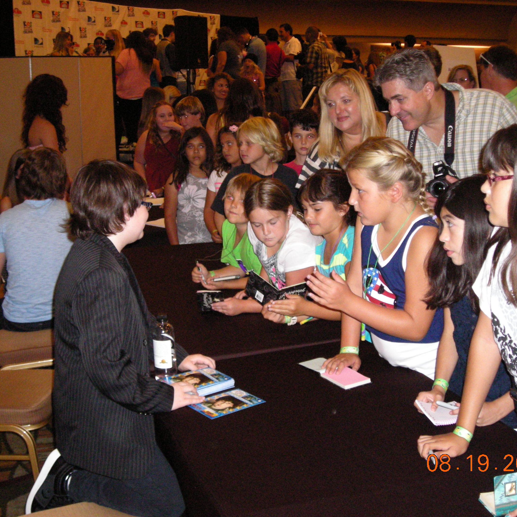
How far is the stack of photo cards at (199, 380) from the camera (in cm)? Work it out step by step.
Endpoints: (159, 378), (234, 383)
Physical size ≈ 23.6 cm
Size in the image = sqrt((234 - 159)^2 + (383 - 378)^2) = 75 px
Focal length ≈ 540 px
Depth = focal length * physical size / size in the image = 540 * 23.6 / 75 = 169.9 cm
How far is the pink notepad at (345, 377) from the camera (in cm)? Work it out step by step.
Endpoints: (320, 372), (370, 381)
Physical size ≈ 15.9 cm
Size in the image = sqrt((370 - 320)^2 + (381 - 372)^2) = 51 px
Depth = focal length * physical size / size in the image = 540 * 15.9 / 51 = 168.4 cm
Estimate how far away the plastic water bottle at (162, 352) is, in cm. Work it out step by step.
Endpoints: (162, 314), (166, 376)
Physical size ≈ 20.3 cm
Size in the image = sqrt((166 - 162)^2 + (376 - 314)^2) = 62 px
Depth = focal length * physical size / size in the image = 540 * 20.3 / 62 = 176.8 cm
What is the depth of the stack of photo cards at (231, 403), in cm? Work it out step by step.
Endpoints: (189, 407), (264, 400)
Physical size ≈ 22.2 cm
Size in the image = sqrt((264 - 189)^2 + (407 - 400)^2) = 75 px
Depth = focal length * physical size / size in the image = 540 * 22.2 / 75 = 159.8 cm
